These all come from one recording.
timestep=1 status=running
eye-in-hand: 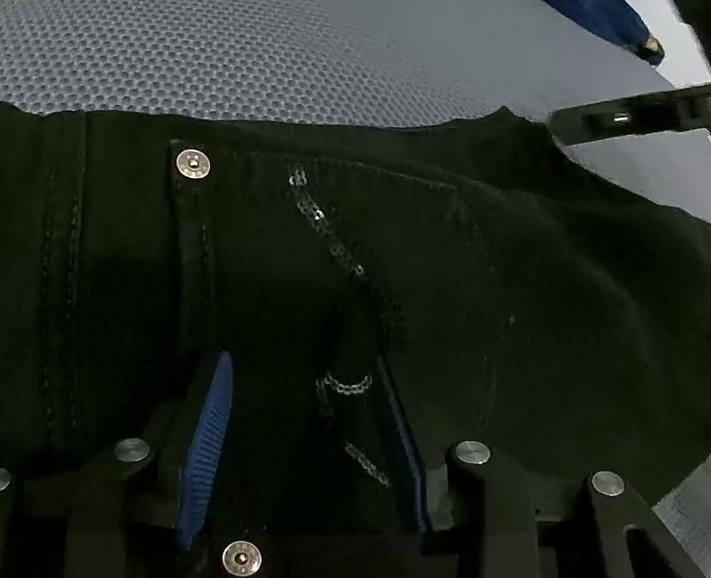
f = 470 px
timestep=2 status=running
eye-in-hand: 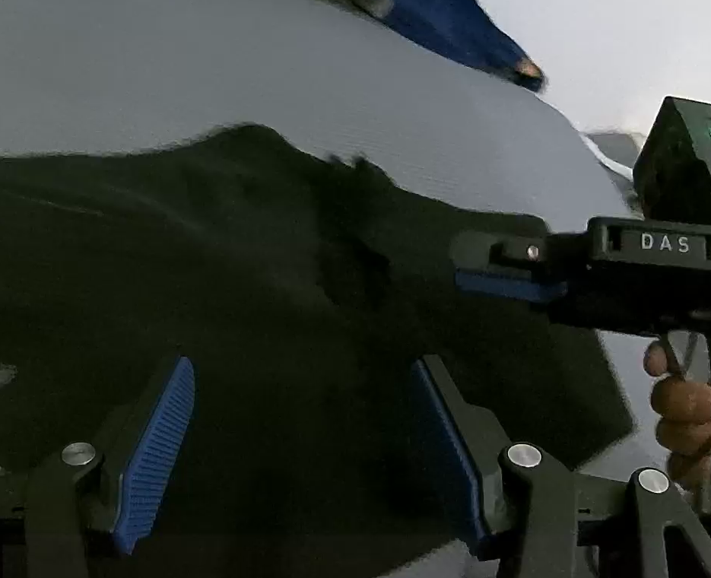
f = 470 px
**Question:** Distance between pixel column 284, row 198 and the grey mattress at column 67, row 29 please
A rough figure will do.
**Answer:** approximately 200 mm

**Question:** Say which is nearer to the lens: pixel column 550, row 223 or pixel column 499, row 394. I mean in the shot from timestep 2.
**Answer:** pixel column 499, row 394

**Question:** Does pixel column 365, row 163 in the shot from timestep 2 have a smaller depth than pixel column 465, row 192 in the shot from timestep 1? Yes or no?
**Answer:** no

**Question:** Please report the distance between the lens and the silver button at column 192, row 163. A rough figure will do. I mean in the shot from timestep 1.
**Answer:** approximately 122 mm

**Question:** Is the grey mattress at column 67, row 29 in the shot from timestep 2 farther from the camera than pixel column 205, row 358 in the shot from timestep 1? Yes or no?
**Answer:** yes

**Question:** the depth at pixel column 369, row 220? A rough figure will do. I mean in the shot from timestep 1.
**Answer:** approximately 148 mm

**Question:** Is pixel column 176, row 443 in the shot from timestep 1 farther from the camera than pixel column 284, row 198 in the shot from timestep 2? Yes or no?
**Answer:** no

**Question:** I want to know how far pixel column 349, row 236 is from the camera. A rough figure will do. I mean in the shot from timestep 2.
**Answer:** approximately 279 mm

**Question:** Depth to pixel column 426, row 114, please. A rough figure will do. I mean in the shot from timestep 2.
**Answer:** approximately 445 mm

